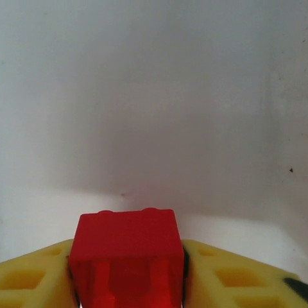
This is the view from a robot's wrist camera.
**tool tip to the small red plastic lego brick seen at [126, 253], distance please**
0.023 m

